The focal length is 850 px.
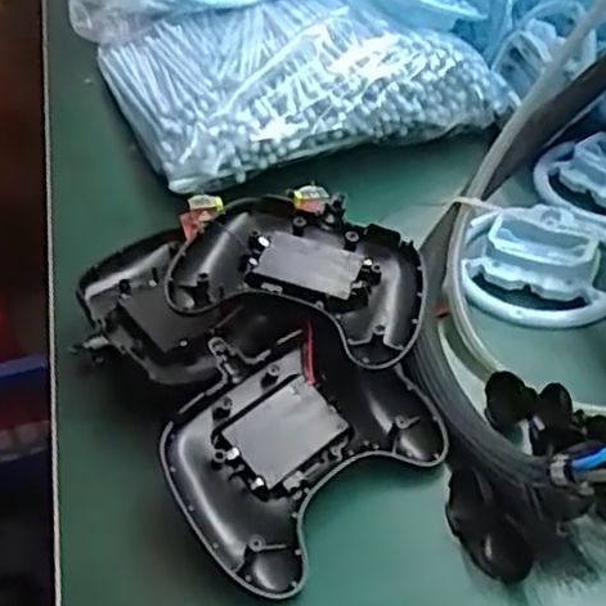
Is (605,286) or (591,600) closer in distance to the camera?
(591,600)

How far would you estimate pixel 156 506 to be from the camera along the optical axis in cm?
39.1

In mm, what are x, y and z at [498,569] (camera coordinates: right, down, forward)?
(80, 109, 352)

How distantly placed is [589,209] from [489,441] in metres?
0.217

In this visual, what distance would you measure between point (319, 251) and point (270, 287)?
0.118ft

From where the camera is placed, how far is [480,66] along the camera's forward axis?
23.88 inches

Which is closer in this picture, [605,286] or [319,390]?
[319,390]

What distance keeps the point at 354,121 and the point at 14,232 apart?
1263 millimetres

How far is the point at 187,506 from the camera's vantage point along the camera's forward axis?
36.0 cm

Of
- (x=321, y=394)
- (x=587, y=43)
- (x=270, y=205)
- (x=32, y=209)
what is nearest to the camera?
(x=321, y=394)

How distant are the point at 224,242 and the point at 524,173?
24.6cm

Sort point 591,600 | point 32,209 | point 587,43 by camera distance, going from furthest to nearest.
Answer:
point 32,209 → point 587,43 → point 591,600

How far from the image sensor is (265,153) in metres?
0.555

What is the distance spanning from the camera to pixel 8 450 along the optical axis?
103.5cm

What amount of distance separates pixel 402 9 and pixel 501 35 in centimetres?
7.7

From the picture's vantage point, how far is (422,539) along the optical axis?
0.370 m

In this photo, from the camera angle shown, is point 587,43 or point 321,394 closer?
point 321,394

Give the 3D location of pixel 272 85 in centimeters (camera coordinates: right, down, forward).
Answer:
(-2.1, -14.9, 57.8)

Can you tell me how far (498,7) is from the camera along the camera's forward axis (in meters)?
0.621

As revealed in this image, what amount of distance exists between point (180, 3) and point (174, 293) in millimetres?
452

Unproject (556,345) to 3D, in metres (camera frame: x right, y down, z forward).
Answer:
(0.137, 0.023, 0.460)

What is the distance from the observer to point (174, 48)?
2.424ft

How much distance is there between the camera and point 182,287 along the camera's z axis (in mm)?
427
